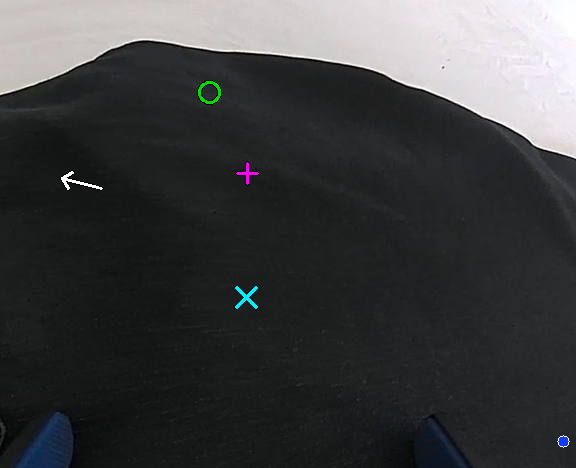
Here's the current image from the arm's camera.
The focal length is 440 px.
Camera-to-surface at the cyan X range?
4.8 inches
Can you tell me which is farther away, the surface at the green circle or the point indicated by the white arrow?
the surface at the green circle
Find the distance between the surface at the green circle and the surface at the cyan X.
3.2 inches
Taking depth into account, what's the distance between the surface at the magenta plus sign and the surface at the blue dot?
6.0 inches
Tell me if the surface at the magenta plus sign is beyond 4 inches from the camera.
yes
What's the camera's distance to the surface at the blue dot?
5.1 inches
